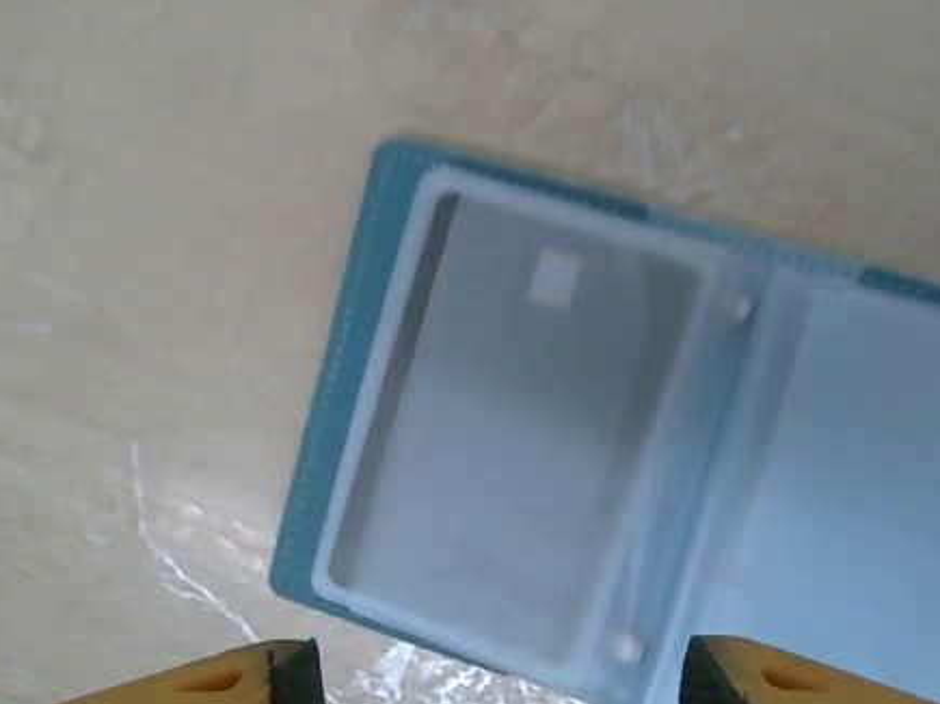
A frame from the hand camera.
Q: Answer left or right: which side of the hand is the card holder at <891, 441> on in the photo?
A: right
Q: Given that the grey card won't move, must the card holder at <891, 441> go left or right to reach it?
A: left
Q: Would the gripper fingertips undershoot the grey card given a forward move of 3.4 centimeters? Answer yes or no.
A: yes
